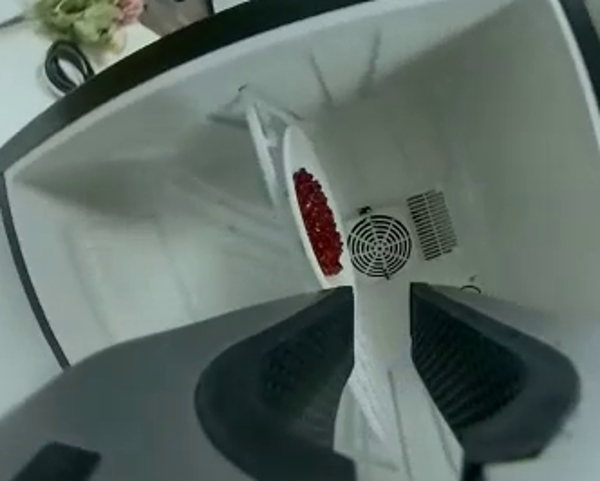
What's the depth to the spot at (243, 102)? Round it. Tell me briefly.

Depth: 0.16 m.

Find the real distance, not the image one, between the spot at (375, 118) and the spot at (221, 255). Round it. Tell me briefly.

0.25 m

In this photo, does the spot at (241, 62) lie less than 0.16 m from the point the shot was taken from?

yes

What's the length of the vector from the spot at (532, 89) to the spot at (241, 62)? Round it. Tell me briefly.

Estimated: 0.18 m.

